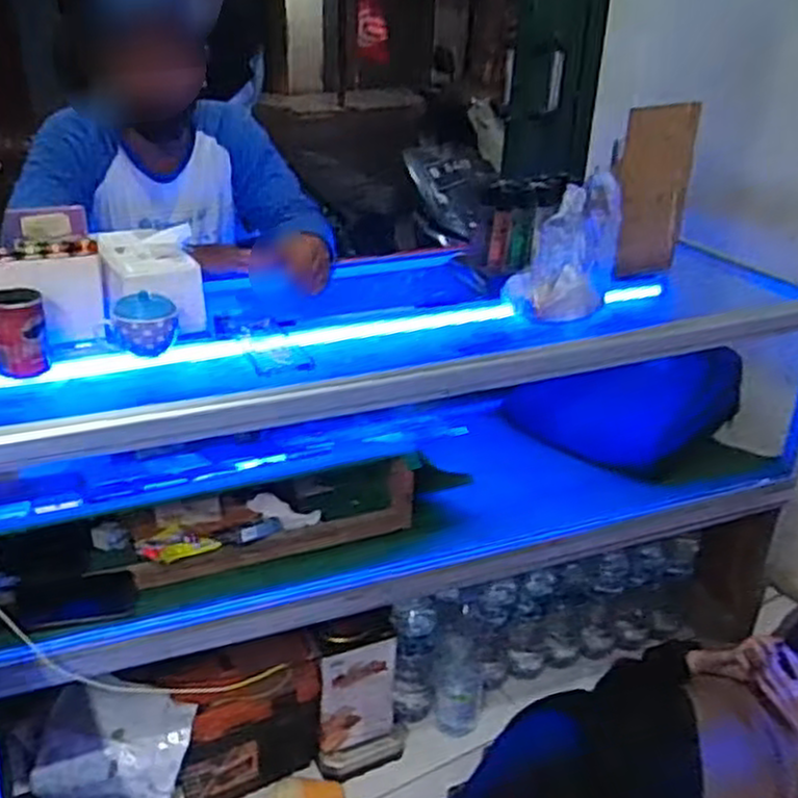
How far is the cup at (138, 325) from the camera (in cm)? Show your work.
Endpoints: (107, 325), (178, 325)
True span ≈ 9.7 cm
Apparent span = 178 − 107 = 71 px
Focal length ≈ 790 px
Distance = focal length × true span ÷ apparent span = 790 × 9.7 ÷ 71 = 107.9 cm
